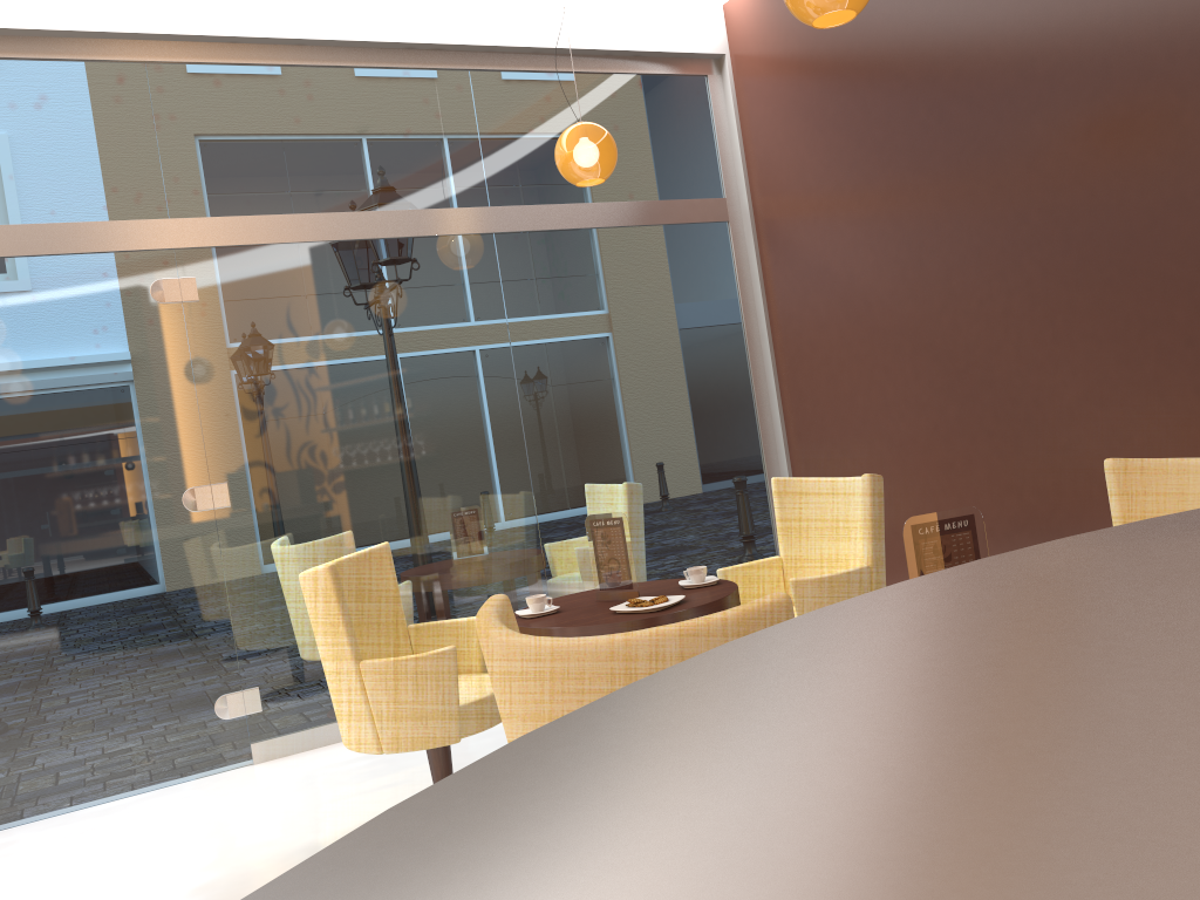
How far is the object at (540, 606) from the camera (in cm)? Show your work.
Edge pixels: (515, 614), (559, 606)
Real size ≈ 16.9 cm
Size in the image = √((559 - 515)² + (614 - 606)²) = 45 px
Focal length ≈ 1040 px
Depth = focal length · real size / size in the image = 1040 · 16.9 / 45 = 390.6 cm
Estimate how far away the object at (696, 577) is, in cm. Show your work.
Edge pixels: (678, 582), (719, 578)
Real size ≈ 15.9 cm
Size in the image = √((719 - 678)² + (582 - 578)²) = 41 px
Depth = focal length · real size / size in the image = 1040 · 15.9 / 41 = 403.3 cm
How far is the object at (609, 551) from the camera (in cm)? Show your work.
Edge pixels: (602, 514), (616, 589)
Real size ≈ 29.2 cm
Size in the image = √((616 - 602)² + (589 - 514)²) = 76 px
Depth = focal length · real size / size in the image = 1040 · 29.2 / 76 = 399.6 cm
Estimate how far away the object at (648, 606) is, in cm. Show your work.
Edge pixels: (611, 607), (682, 600)
Real size ≈ 25.4 cm
Size in the image = √((682 - 611)² + (607 - 600)²) = 71 px
Depth = focal length · real size / size in the image = 1040 · 25.4 / 71 = 372.1 cm
